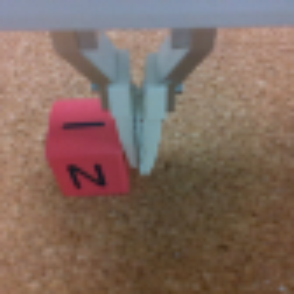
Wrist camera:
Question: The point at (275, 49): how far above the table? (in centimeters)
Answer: 0.0 centimetres

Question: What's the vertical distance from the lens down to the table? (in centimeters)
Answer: 16.6 centimetres

